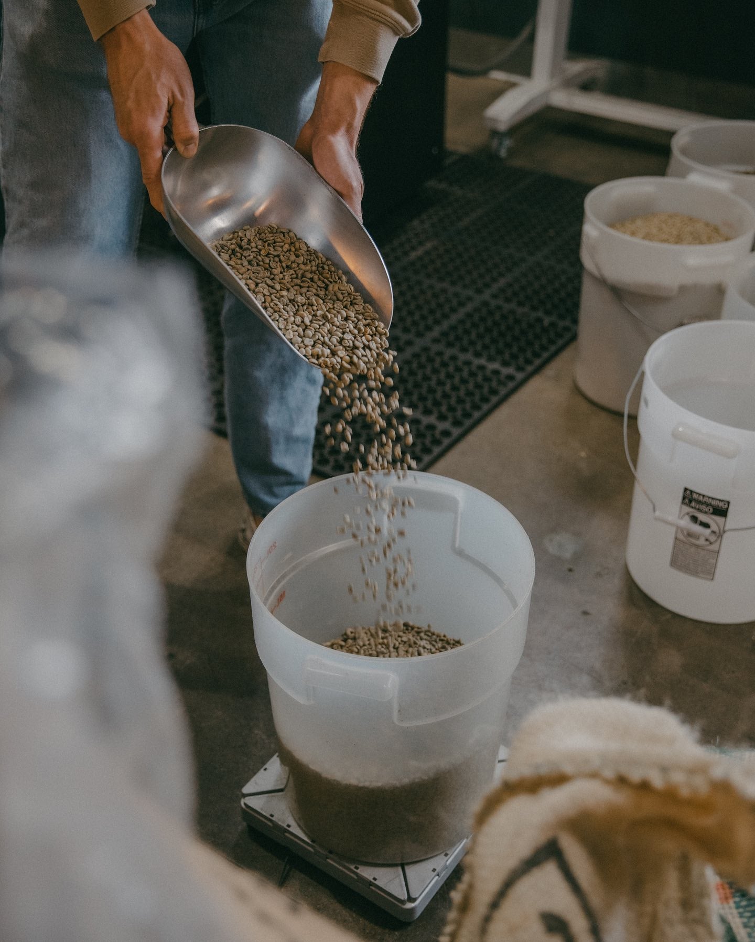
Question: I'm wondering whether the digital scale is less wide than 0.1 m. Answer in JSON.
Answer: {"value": false}

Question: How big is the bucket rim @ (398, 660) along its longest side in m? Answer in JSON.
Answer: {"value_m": 0.34}

